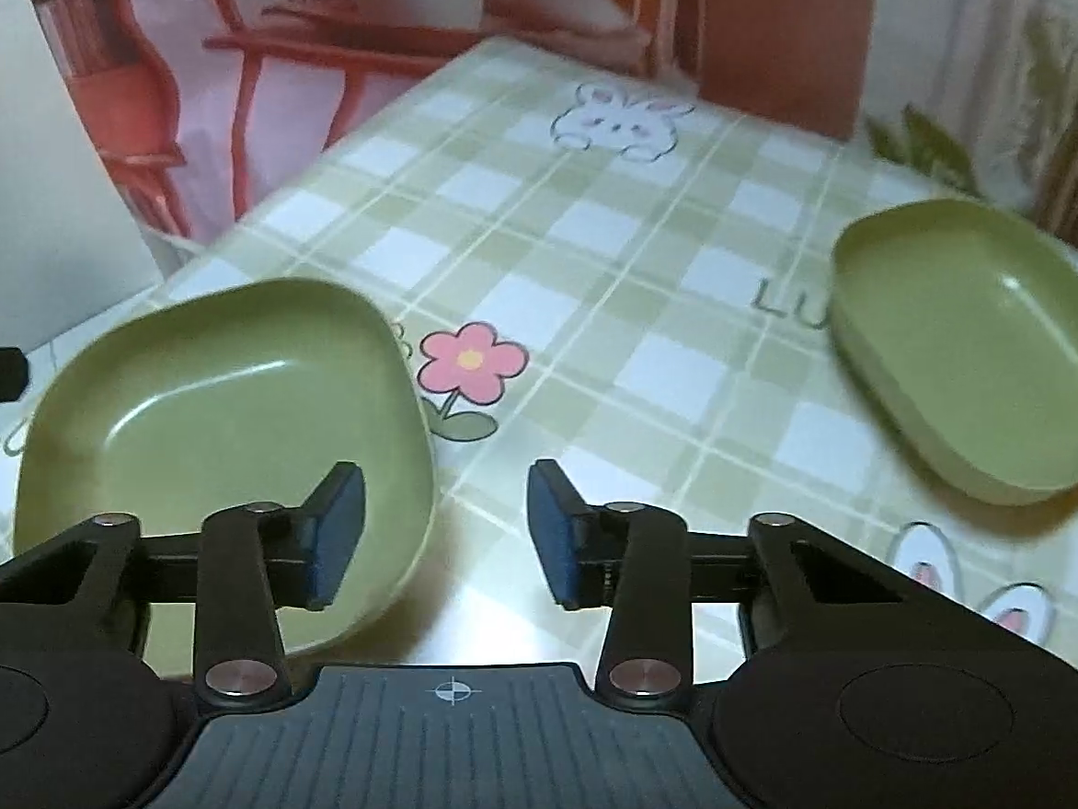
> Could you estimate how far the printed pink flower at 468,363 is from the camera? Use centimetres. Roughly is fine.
27 cm
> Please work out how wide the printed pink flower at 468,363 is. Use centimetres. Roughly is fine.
4 cm
